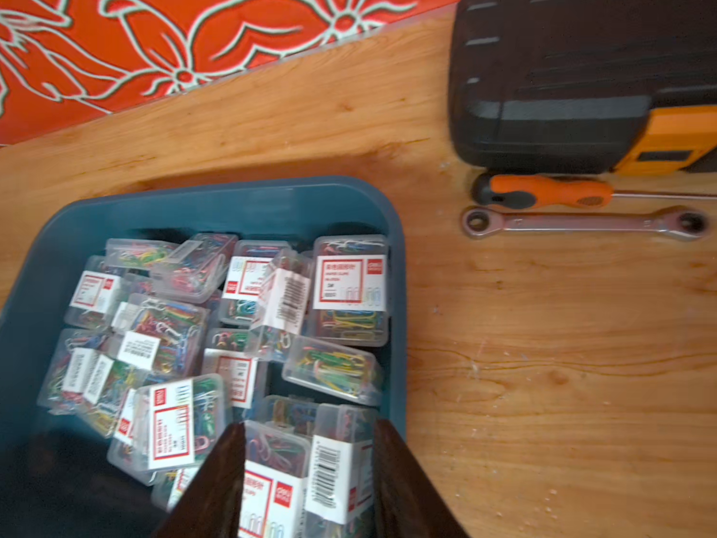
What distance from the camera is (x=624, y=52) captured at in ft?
0.71

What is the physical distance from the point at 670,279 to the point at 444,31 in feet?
0.91

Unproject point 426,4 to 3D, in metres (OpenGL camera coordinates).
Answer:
(0.074, 0.278, -0.368)

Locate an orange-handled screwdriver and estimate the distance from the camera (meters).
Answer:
[557,196], 0.248 meters

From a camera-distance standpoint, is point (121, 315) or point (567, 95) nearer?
point (567, 95)

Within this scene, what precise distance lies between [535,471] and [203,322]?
24.2cm

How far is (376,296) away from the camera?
20.9cm

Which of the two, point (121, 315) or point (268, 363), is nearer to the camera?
point (268, 363)

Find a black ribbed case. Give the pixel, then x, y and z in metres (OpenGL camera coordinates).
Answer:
(582, 64), at (0.136, 0.118, -0.218)

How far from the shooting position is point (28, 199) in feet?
1.37

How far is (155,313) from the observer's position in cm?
24.3

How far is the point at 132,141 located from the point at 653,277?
21.94 inches

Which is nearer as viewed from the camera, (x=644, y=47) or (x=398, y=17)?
(x=644, y=47)

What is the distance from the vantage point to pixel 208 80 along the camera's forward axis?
16.76 inches

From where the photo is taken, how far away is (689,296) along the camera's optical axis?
0.758ft

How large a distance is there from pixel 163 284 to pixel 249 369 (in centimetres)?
10.5

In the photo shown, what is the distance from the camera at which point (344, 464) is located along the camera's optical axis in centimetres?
17.3

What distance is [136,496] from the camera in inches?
9.10

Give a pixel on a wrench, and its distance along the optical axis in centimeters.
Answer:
[582,221], 25.2 centimeters

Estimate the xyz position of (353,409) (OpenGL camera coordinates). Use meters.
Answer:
(-0.004, -0.073, -0.184)
